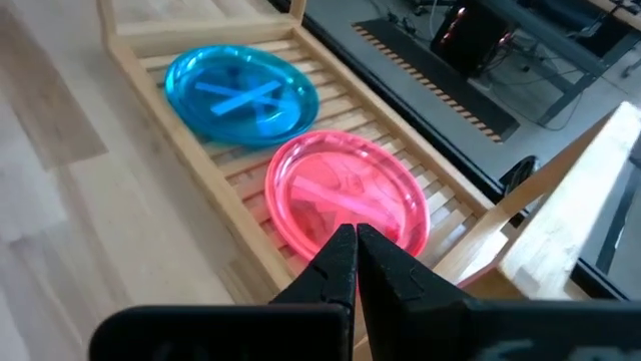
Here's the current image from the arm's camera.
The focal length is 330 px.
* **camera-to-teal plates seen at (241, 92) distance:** 36.2 cm
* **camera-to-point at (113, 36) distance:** 33.0 cm
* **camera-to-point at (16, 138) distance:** 25.2 cm
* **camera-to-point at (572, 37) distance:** 259.5 cm
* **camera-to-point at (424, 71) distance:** 255.4 cm
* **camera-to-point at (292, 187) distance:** 29.7 cm
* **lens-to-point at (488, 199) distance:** 39.1 cm
